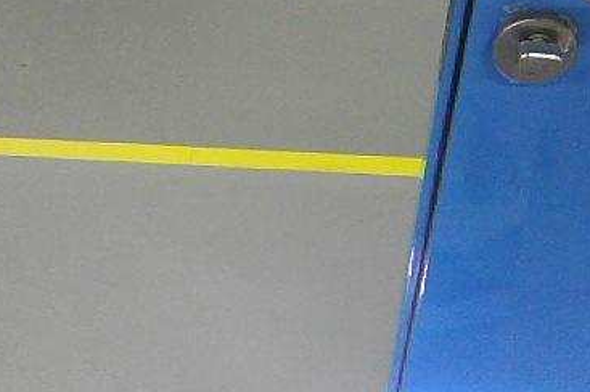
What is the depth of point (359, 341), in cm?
145.8
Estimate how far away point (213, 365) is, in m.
1.433
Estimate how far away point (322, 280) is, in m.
1.548
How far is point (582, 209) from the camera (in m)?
0.641
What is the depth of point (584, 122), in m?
0.574
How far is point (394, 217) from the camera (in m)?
1.640
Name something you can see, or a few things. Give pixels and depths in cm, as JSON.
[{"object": "silver lock cylinder with key", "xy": [547, 42], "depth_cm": 50.5}]
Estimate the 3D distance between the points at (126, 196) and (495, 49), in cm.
127.5
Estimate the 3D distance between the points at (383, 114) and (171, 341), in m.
0.727
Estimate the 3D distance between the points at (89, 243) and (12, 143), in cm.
37.8
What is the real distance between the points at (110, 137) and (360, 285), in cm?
68.3
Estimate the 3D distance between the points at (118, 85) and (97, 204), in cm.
36.6
